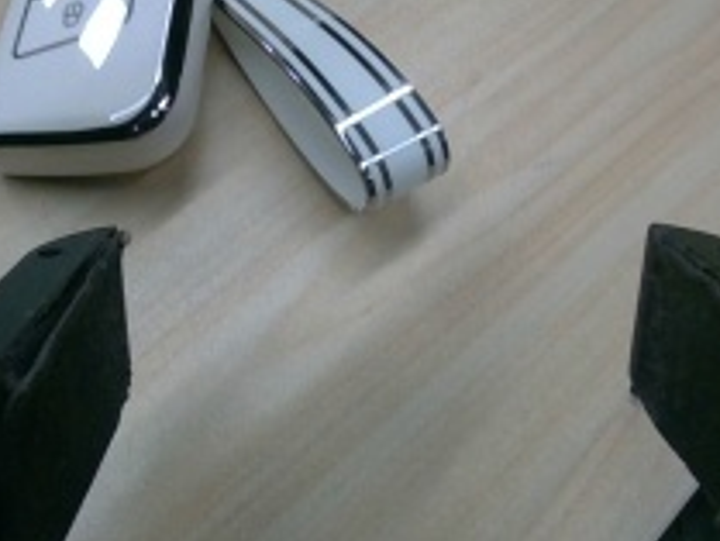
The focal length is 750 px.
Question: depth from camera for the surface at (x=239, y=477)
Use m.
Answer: 0.121

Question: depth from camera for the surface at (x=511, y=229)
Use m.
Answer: 0.144

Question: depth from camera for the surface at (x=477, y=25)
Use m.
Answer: 0.163

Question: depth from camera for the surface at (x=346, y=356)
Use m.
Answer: 0.131

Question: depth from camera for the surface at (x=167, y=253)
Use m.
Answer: 0.134

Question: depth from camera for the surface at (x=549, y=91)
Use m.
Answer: 0.158

